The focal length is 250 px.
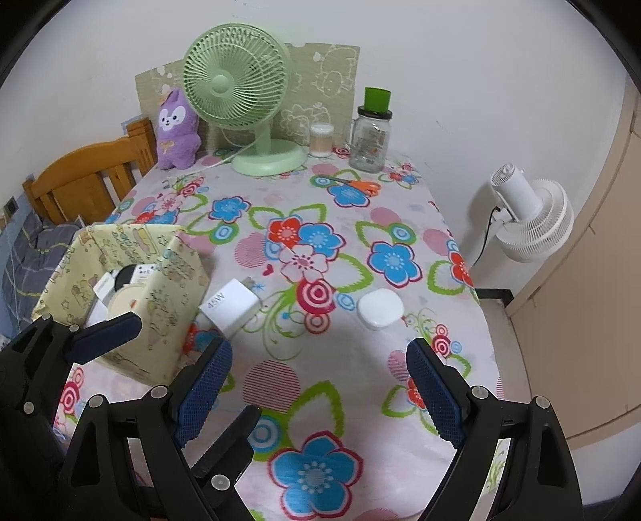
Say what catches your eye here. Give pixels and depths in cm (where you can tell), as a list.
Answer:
- green lid (377, 100): 38.0 cm
- purple plush toy (176, 128): 44.1 cm
- cotton-swab tub (321, 140): 50.9 cm
- yellow cartoon-print fabric box (172, 289): 21.4 cm
- white rounded case (381, 309): 26.9 cm
- white fan (529, 217)

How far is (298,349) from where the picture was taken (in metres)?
0.254

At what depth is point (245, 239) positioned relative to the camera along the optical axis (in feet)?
1.162

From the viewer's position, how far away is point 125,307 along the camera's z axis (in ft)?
0.647

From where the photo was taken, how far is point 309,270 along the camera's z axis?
0.318 m

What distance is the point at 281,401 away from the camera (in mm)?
217

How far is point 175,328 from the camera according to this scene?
0.728 ft

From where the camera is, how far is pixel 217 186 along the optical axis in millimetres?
452

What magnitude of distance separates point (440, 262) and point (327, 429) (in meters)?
0.280

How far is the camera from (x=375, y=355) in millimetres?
251

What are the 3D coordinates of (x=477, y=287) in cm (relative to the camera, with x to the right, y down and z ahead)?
(83.0, 6.6, 109.9)

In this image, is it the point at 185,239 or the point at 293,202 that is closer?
the point at 185,239

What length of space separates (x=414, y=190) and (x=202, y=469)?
53.7 cm

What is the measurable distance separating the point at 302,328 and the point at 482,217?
0.811m

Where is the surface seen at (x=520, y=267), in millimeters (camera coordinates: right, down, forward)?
(1013, -38, 935)

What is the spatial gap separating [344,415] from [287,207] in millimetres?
327

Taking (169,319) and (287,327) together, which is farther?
(287,327)
